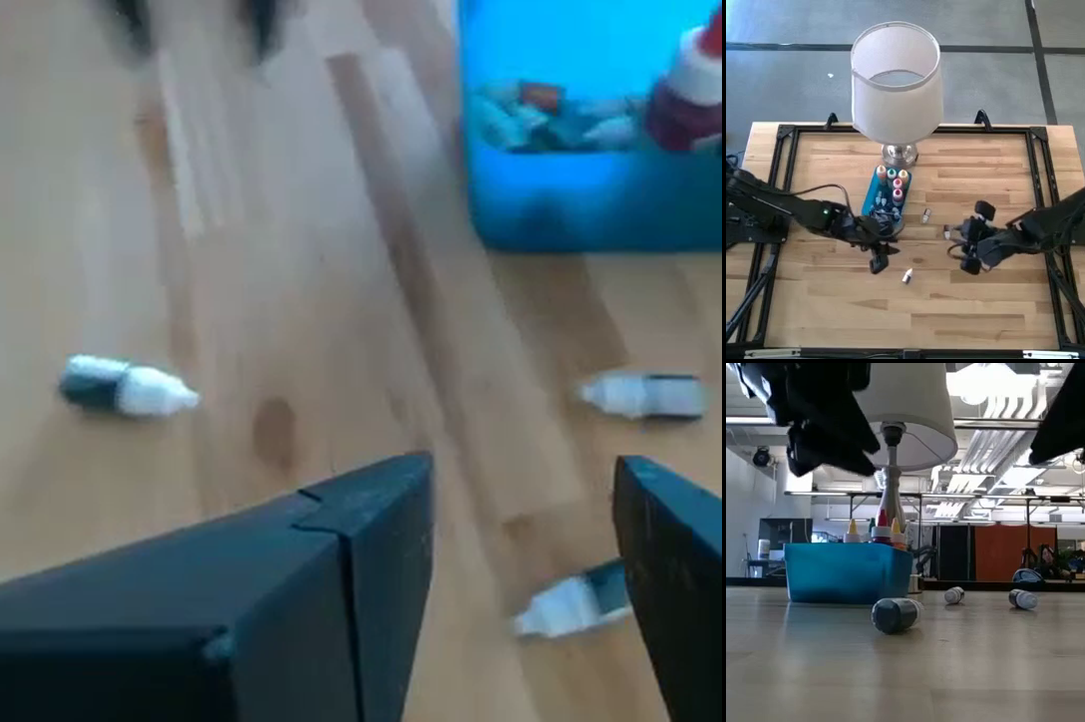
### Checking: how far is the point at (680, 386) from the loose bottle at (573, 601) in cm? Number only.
9.7

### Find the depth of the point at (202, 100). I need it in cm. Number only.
38.1

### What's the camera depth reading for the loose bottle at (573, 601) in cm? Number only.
22.6

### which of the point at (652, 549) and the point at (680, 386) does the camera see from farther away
point at (680, 386)

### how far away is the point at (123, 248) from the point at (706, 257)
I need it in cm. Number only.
27.3

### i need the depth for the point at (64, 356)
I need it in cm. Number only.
30.4

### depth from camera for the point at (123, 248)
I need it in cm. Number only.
33.2

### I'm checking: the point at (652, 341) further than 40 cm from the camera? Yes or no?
no

